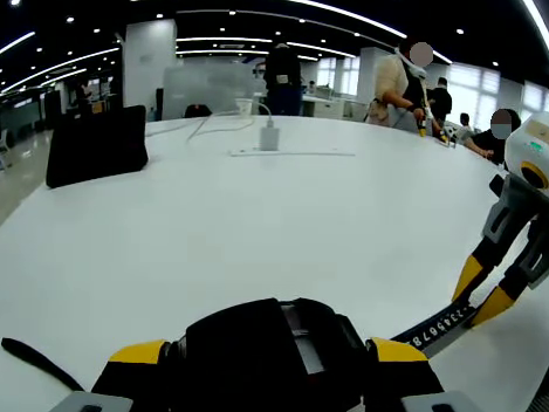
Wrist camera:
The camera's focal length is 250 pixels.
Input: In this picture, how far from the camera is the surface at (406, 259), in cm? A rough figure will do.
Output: Roughly 25 cm
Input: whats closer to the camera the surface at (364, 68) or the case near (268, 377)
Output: The case near (268, 377)
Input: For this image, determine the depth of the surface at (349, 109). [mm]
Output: Roughly 5404 mm
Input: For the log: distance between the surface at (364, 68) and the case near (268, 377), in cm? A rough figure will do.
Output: Roughly 706 cm
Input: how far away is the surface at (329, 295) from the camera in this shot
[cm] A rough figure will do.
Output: Roughly 20 cm
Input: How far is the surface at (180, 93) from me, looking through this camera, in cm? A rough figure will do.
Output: Roughly 109 cm
